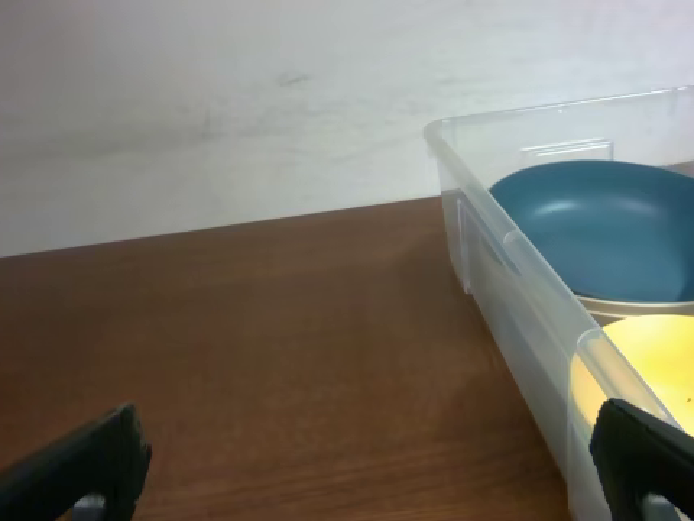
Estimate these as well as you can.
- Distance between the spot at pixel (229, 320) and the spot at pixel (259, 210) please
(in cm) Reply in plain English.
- Straight-line distance, the spot at pixel (229, 320) to the spot at pixel (259, 210): 22.4cm.
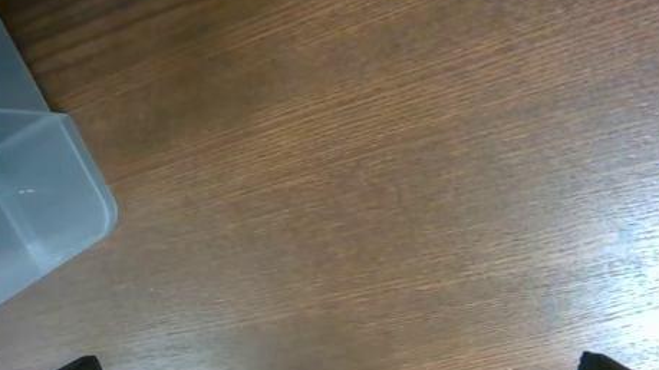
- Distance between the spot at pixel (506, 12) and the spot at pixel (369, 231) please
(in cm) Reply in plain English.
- Straight-line distance, the spot at pixel (506, 12) to the spot at pixel (369, 231): 12.6cm.
